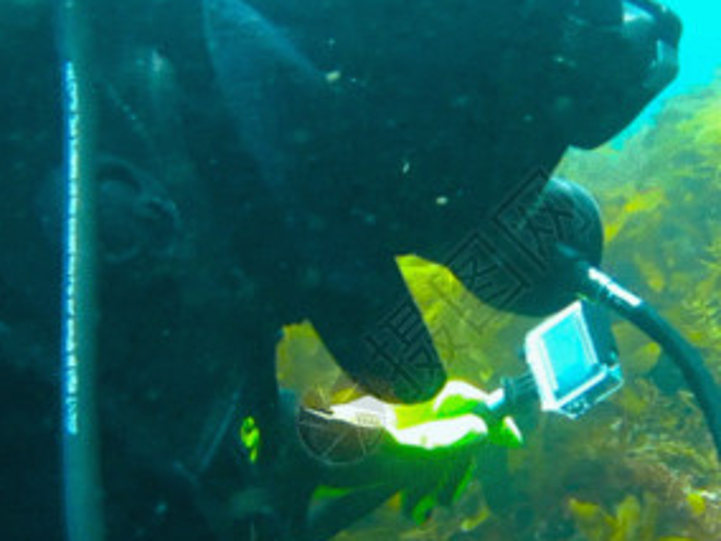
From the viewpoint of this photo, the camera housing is 583 millimeters away.
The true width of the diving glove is 102 millimeters.
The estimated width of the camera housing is 76 millimeters.
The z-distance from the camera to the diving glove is 731 millimeters.
